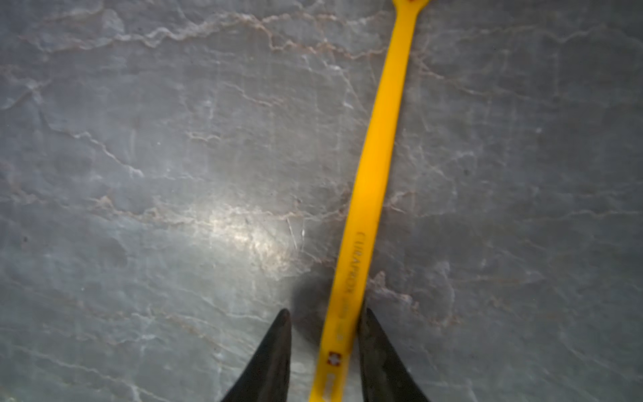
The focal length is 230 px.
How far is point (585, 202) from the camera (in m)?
0.081
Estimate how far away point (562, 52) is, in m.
0.075
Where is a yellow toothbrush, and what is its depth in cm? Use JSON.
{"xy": [369, 189], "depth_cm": 8.3}
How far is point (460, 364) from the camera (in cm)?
9.6
